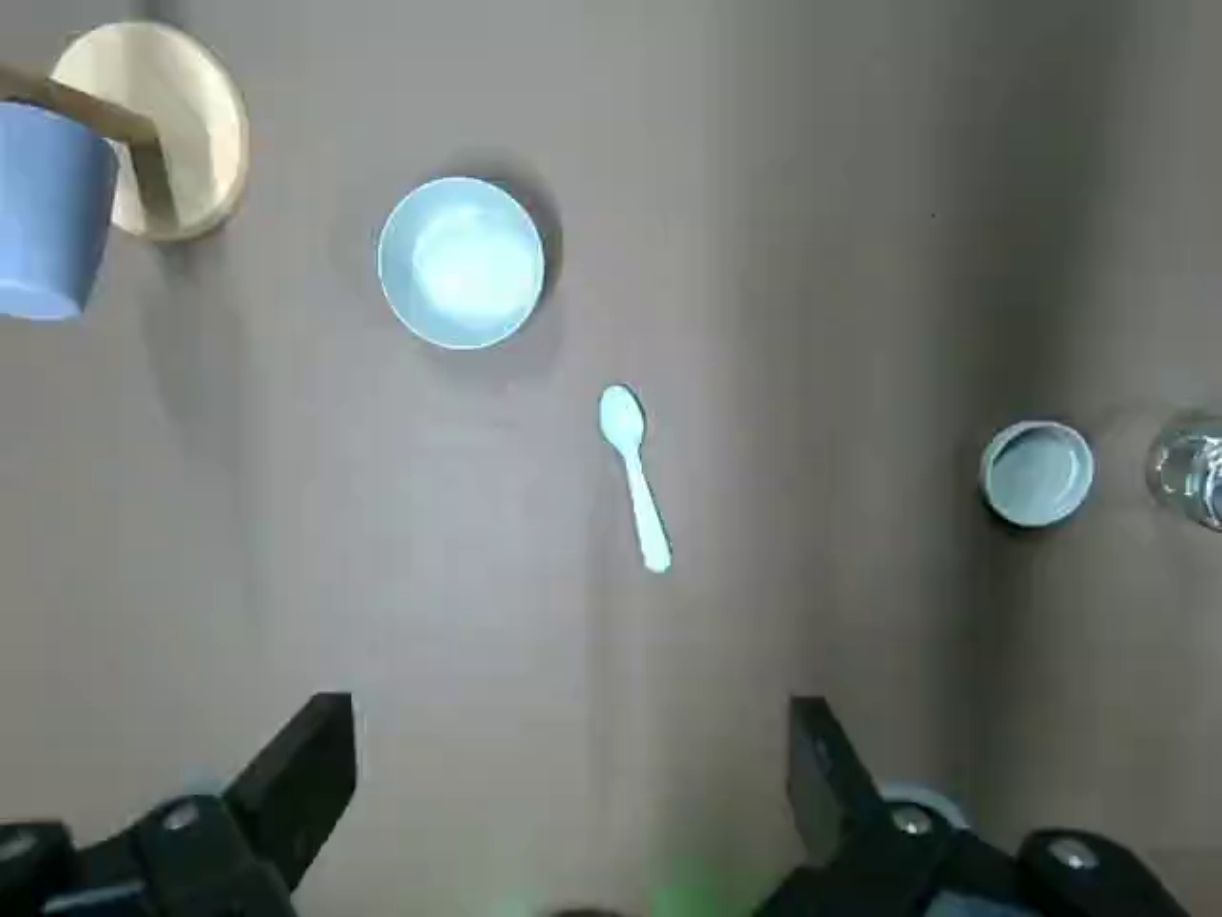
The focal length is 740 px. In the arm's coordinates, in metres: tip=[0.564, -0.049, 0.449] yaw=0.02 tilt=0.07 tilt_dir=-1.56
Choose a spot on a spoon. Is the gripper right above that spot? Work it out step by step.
Spoon: at (621, 419)
Spot straight below the gripper: (613, 421)
Offset right in the picture ≈ 0.006 m
Offset up in the picture ≈ 0.001 m
Picture right, in the arm's axes = (cos(yaw), sin(yaw)) = (cos(0.02), sin(0.02)) = (1.000, 0.020)
Picture up, in the arm's axes = (-sin(yaw), cos(yaw)) = (-0.020, 1.000)
Move = offset right × picture right + offset up × picture up = 0.006 × (1.000, 0.020) + 0.001 × (-0.020, 1.000) = (0.006, 0.001) m
Target = tip + move = (0.564, -0.049) + (0.006, 0.001) = (0.570, -0.048) m
Length of the move = √(0.006² + 0.001²) = 0.006 m
Lined up (within 0.02 m)? 0.006 < 0.02, so yes
